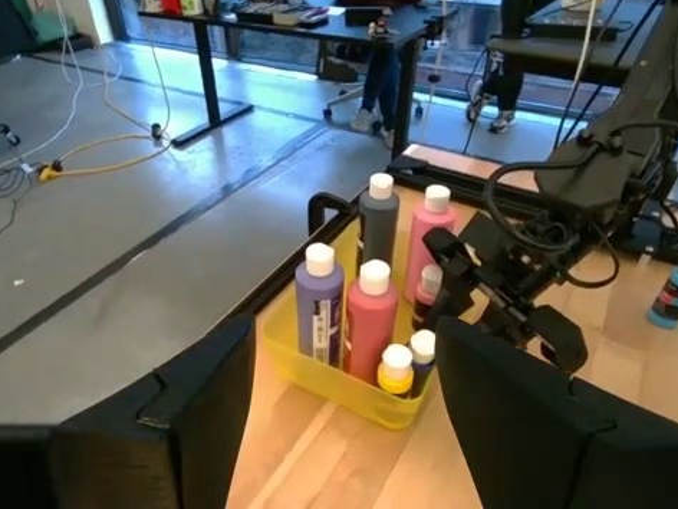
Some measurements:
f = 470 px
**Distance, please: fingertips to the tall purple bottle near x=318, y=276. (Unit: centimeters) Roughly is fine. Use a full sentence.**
The tall purple bottle near x=318, y=276 is located 35 cm from the end effector's fingertips.

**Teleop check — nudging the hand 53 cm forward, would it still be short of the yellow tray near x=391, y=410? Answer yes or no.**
no

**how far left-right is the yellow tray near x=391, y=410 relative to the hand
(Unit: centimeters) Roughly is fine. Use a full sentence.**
The left-right offset of the yellow tray near x=391, y=410 with respect to the end effector is 8 cm to the right.

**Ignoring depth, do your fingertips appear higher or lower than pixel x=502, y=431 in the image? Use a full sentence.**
In the image, the fingertips appear higher than pixel x=502, y=431.

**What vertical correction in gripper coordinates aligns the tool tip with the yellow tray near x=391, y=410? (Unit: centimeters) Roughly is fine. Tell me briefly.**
Move 24 cm down.

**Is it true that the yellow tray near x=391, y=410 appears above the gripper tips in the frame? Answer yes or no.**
No.

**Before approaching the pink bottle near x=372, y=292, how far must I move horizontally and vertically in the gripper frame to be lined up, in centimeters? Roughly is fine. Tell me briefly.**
You'd move 5 cm to the right and 12 cm down.

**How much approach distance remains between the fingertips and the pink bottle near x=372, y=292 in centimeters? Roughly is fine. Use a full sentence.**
The approach-axis offset between the TCP and the pink bottle near x=372, y=292 is 30 cm.

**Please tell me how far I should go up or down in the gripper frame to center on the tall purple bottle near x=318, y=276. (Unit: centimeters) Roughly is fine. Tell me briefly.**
It's 12 cm down.

